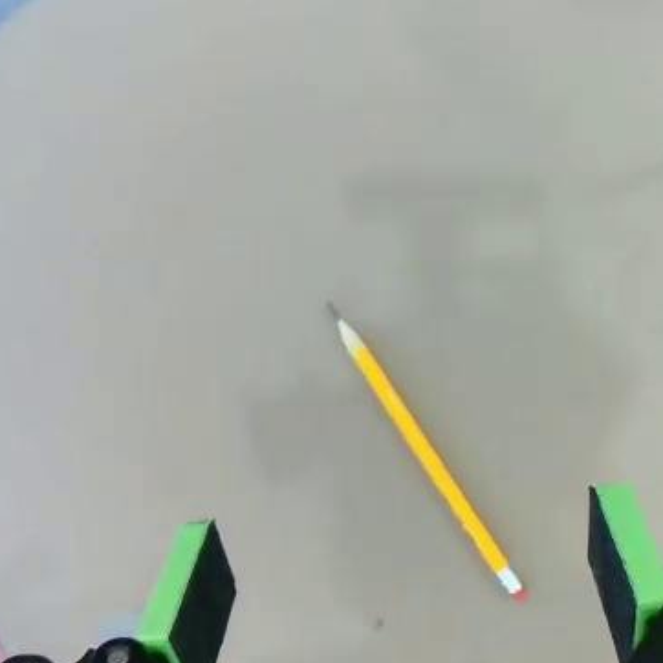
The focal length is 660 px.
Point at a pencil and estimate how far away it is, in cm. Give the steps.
Location: (427, 453)
Endpoints: (328, 305), (520, 598)
Size in pixels = sqrt((520 - 328)**2 + (598 - 305)**2) = 350 px
Physical size ~ 16.4 cm
Depth = focal length * physical size / size in pixels = 660 * 16.4 / 350 = 30.9 cm
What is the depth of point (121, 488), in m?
0.316
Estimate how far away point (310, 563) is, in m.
0.306
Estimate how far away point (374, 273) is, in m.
0.291
